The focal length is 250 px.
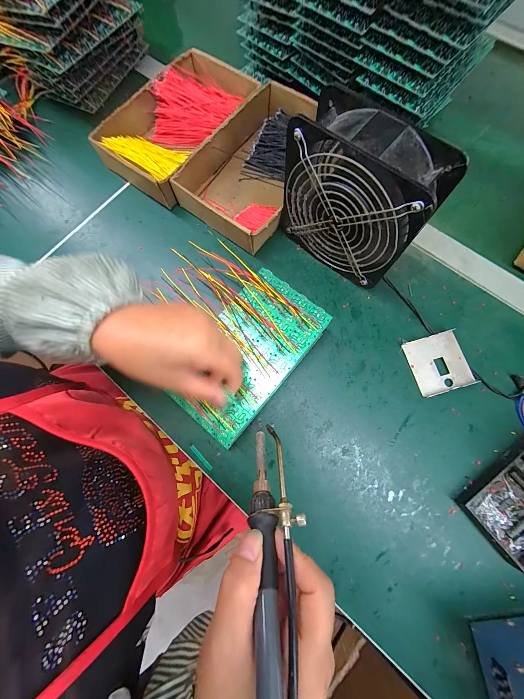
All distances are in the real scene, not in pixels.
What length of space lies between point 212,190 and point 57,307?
301 millimetres

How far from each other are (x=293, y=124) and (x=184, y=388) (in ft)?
0.828

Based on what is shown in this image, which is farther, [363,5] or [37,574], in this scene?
[363,5]

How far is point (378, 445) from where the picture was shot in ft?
0.962

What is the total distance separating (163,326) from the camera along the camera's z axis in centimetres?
19.9

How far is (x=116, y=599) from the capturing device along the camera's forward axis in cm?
18.0

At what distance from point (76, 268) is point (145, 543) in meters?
0.226

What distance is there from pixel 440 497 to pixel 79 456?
366mm

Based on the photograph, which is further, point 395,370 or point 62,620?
point 395,370

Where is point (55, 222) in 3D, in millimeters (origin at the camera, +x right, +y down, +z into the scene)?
(-322, -199, 397)

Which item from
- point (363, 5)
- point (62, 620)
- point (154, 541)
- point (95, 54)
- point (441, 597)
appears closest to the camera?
point (62, 620)

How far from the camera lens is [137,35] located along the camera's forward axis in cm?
43.1

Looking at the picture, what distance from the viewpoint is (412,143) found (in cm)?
21.4

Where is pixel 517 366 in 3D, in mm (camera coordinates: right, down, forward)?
(313, 21, 310)

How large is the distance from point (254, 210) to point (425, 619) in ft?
1.685

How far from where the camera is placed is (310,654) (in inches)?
5.24

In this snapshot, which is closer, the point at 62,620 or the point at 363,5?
the point at 62,620

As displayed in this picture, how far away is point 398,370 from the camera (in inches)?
12.37

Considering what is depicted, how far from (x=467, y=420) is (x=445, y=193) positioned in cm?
24.6

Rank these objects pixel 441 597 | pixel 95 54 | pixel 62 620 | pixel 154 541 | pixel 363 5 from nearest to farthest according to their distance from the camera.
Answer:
1. pixel 62 620
2. pixel 154 541
3. pixel 441 597
4. pixel 363 5
5. pixel 95 54

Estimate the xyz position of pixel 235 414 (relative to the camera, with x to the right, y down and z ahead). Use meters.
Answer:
(-0.028, 0.068, 0.268)

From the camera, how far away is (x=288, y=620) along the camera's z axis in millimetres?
144

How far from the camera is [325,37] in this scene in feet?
1.117
